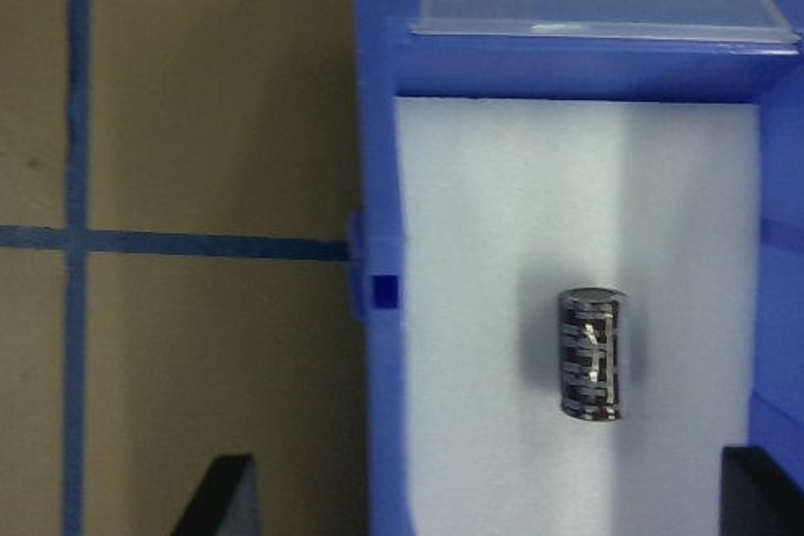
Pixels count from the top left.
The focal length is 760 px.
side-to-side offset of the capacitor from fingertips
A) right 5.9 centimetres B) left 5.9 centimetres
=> A
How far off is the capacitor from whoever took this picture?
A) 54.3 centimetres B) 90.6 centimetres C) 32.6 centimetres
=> C
